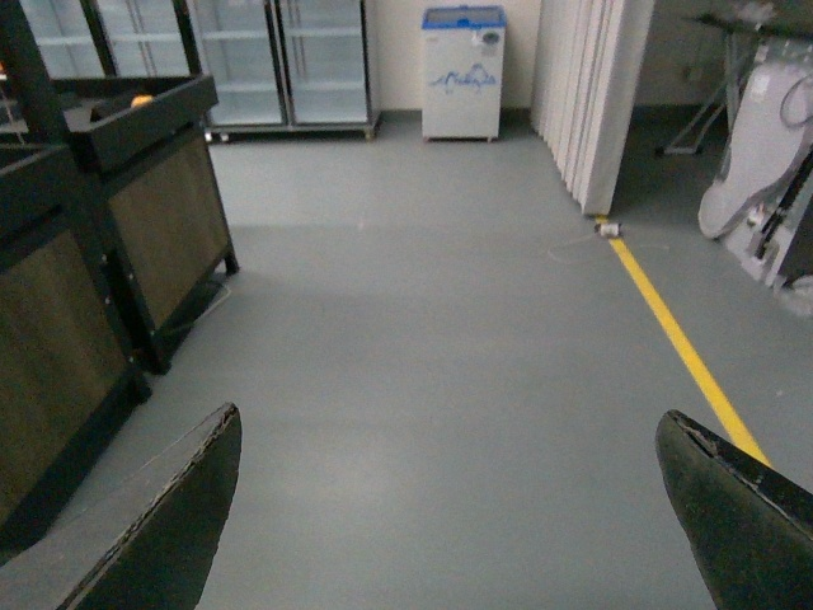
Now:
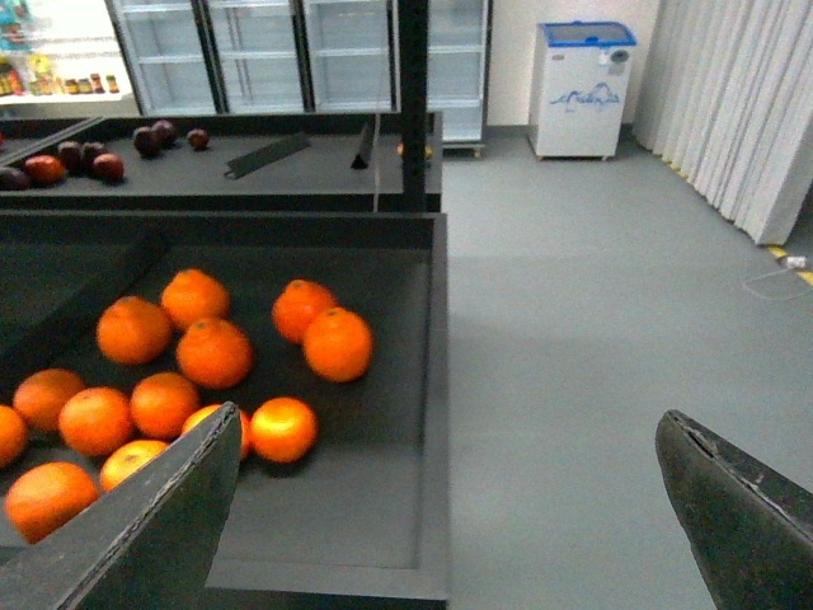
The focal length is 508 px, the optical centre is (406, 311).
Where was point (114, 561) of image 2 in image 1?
on the gripper
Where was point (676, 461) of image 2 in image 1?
on the gripper
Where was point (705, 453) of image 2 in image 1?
on the gripper
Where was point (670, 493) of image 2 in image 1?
on the gripper
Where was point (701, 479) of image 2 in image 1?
on the gripper
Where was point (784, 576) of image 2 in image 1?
on the gripper
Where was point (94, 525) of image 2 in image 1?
on the gripper
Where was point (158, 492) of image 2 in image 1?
on the gripper
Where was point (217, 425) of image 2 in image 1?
on the gripper
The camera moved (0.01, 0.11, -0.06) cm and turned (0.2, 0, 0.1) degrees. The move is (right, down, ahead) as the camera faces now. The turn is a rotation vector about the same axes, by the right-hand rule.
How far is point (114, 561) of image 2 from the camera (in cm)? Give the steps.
Match in image 1: it moves with the camera, so can't triangulate
Depth by eye ≈ 6.3 cm
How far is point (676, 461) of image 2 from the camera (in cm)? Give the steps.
Match in image 1: it moves with the camera, so can't triangulate
Depth by eye ≈ 9.3 cm
